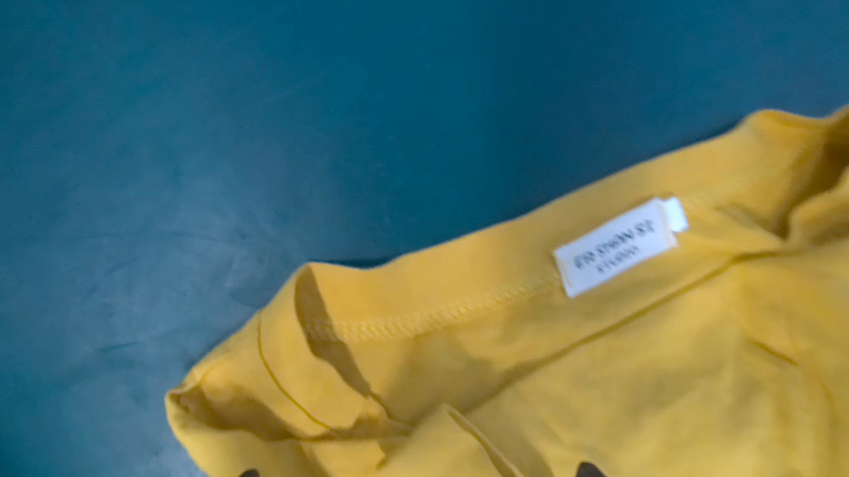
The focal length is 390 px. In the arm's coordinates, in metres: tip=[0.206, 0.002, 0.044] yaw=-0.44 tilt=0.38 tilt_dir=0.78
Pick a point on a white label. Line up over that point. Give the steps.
White label: pixel (635, 236)
Going straight down, the gripper lands at: (401, 393)
Gap right in the image ≈ 0.077 m
Gap up in the image ≈ 0.045 m
Image right, in the arm's axes = (cos(yaw), sin(yaw)) = (cos(-0.44), sin(-0.44)) = (0.905, -0.426)
Image up, in the arm's axes = (-sin(yaw), cos(yaw)) = (0.426, 0.905)
Move = gap right · image right + gap up · image up = 0.077 · (0.905, -0.426) + 0.045 · (0.426, 0.905) = (0.089, 0.008) m
Target = tip + move = (0.206, 0.002) + (0.089, 0.008) = (0.295, 0.010) m
Length of the move = √(0.089² + 0.008²) = 0.089 m
Lined up already (within 0.02 m)? 0.089 ≥ 0.02, so no
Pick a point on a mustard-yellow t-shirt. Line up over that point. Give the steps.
Mustard-yellow t-shirt: pixel (759, 377)
Going straight down, the gripper lands at: (401, 393)
Gap right in the image ≈ 0.123 m
Gap up in the image ≈ 0.000 m
Image right, in the arm's axes = (cos(yaw), sin(yaw)) = (cos(-0.44), sin(-0.44)) = (0.905, -0.426)
Image up, in the arm's axes = (-sin(yaw), cos(yaw)) = (0.426, 0.905)
Move = gap right · image right + gap up · image up = 0.123 · (0.905, -0.426) + 0.000 · (0.426, 0.905) = (0.111, -0.052) m
Target = tip + move = (0.206, 0.002) + (0.111, -0.052) = (0.317, -0.050) m
Length of the move = √(0.111² + (-0.052)²) = 0.123 m
Lined up already (within 0.02 m)? 0.123 ≥ 0.02, so no
